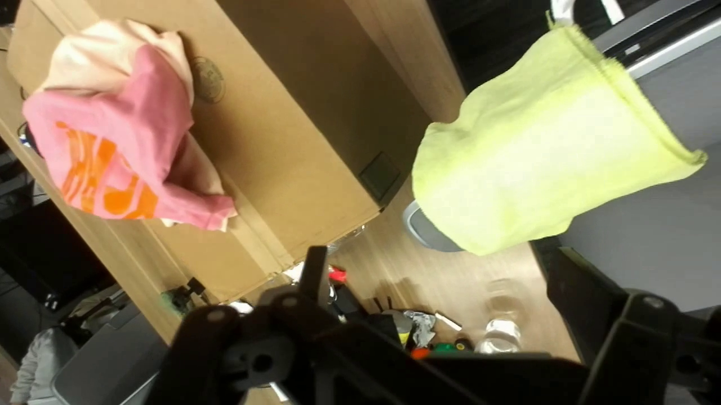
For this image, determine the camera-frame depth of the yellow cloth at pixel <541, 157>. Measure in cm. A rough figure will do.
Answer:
26 centimetres
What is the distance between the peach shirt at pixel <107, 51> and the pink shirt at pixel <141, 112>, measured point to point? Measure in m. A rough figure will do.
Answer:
0.11 metres
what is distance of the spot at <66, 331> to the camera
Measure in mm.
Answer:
1682 millimetres
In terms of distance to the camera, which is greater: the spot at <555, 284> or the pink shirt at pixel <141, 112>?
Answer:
The pink shirt at pixel <141, 112>
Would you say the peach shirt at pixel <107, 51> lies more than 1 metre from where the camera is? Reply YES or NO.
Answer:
NO
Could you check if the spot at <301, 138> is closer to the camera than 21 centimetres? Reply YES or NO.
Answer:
NO
